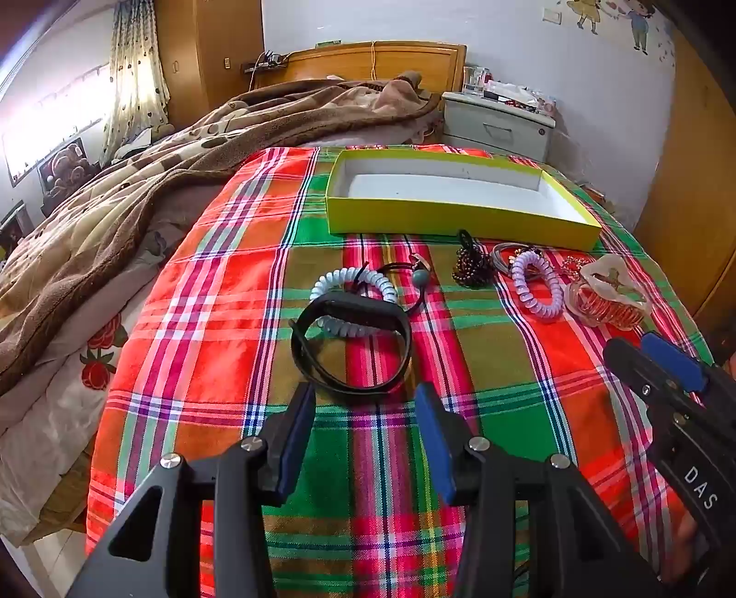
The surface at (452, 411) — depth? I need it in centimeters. That's 13.1 centimetres.
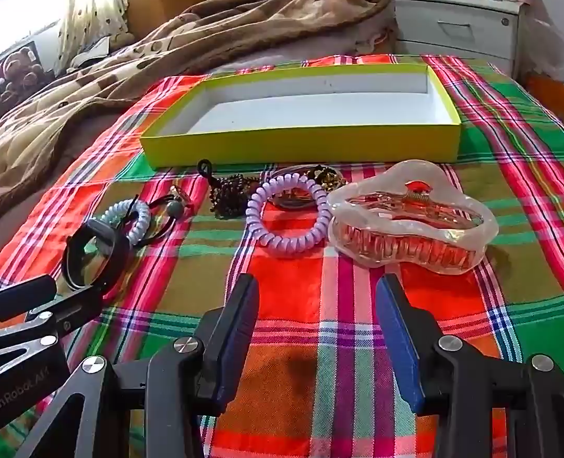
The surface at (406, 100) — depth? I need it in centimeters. That's 30.1 centimetres.
